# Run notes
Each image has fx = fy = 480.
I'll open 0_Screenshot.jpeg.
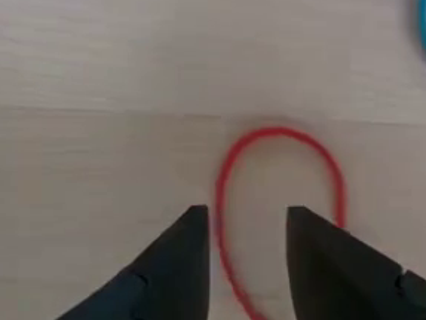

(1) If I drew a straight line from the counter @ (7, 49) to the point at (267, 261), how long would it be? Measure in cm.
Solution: 8.6 centimeters
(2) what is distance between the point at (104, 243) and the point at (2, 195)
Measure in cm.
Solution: 3.0 centimeters
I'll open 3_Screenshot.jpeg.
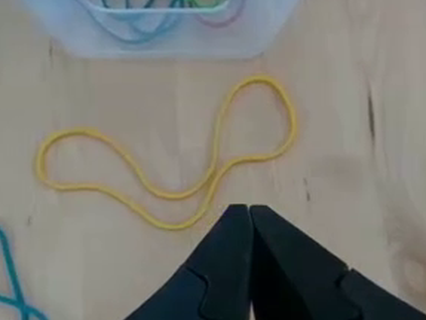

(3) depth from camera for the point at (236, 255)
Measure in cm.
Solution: 7.9 centimeters
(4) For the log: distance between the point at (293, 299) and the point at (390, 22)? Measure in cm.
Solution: 23.3 centimeters
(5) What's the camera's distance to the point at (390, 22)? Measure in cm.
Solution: 26.5 centimeters
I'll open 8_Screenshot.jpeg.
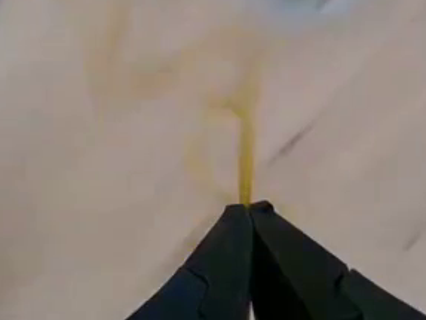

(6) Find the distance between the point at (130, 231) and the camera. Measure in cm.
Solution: 26.8 centimeters
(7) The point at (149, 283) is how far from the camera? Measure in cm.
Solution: 26.9 centimeters
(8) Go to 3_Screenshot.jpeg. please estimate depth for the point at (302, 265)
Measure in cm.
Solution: 7.6 centimeters
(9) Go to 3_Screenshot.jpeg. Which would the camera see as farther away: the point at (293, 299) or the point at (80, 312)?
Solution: The point at (80, 312)
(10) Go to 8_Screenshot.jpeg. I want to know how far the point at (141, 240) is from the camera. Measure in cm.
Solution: 26.8 centimeters
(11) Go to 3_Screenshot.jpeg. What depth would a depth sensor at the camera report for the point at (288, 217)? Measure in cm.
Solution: 23.2 centimeters
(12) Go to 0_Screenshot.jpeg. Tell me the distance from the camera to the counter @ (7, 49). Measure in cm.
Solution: 11.6 centimeters
